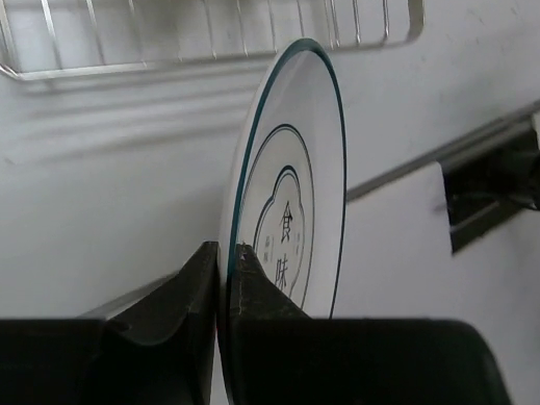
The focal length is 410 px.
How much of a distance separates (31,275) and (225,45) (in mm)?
249

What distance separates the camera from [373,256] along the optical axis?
1.527ft

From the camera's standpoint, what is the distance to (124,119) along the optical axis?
0.323 m

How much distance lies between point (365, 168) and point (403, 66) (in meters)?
0.125

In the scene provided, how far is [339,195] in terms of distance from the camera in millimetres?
245

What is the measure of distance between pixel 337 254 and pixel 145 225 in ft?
0.550

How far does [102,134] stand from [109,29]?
0.269ft

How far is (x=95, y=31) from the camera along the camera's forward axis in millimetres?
306

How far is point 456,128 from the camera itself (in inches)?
20.53

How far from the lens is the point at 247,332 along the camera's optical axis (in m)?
0.040

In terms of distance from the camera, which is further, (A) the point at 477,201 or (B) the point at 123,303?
(A) the point at 477,201

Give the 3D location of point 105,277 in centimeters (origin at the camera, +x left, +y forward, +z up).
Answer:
(13.5, 32.6, -6.2)

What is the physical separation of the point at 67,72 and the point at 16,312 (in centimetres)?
18.7

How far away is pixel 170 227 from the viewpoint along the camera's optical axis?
0.350 m

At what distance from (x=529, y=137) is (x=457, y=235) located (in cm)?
19.0

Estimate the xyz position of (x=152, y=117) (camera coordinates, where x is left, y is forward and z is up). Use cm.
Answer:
(9.8, 33.4, 7.1)

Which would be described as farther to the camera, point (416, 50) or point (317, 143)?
point (416, 50)

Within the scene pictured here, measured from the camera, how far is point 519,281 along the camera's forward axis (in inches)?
24.48

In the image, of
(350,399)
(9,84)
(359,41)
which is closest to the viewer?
(350,399)

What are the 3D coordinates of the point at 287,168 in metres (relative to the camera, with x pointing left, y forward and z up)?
(-0.008, 0.188, 0.016)

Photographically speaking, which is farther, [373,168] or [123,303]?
[373,168]

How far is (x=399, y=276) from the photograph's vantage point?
49.0 centimetres

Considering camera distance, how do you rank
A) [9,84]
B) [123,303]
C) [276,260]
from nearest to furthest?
[276,260]
[9,84]
[123,303]
